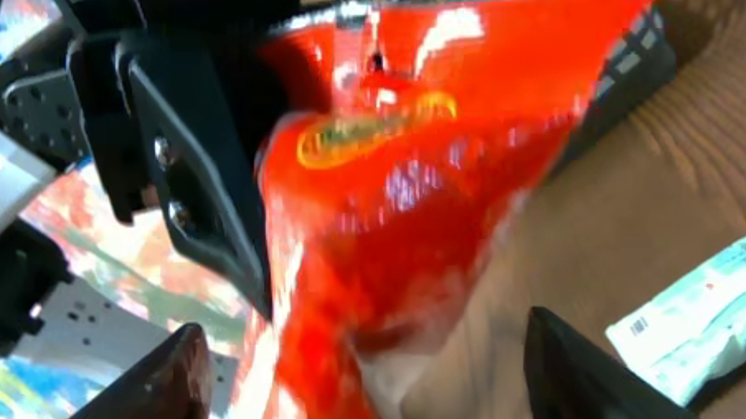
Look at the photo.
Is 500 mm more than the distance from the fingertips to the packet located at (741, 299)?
yes
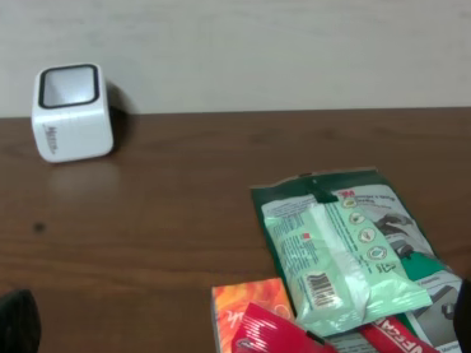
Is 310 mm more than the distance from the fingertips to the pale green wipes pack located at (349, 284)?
yes
